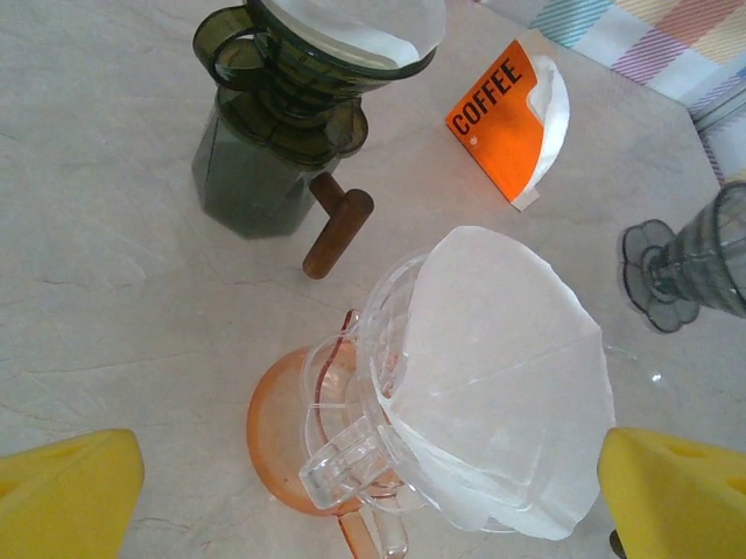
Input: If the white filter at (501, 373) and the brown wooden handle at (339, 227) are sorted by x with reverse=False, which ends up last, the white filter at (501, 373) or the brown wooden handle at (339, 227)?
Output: the white filter
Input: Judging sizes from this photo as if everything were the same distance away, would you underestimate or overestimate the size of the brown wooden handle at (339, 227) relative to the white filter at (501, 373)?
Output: underestimate
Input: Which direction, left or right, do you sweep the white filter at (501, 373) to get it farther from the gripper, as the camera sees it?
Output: right
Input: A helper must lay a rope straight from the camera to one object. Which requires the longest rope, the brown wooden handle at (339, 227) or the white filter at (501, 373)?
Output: the brown wooden handle
